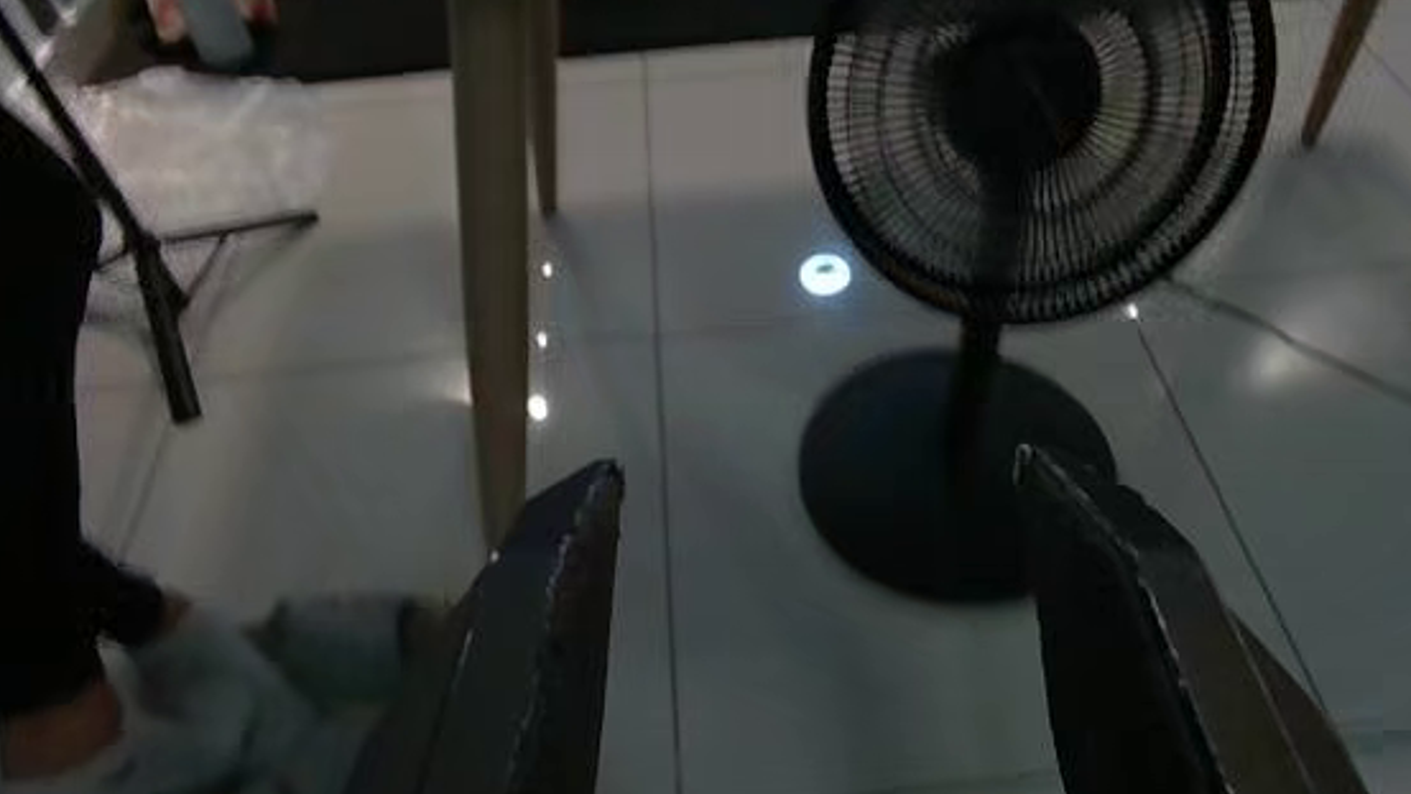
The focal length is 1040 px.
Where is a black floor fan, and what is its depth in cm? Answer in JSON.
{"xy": [1044, 67], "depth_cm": 71.4}
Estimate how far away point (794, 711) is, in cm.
90.1
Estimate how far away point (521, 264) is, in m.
0.695
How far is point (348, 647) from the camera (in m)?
0.918
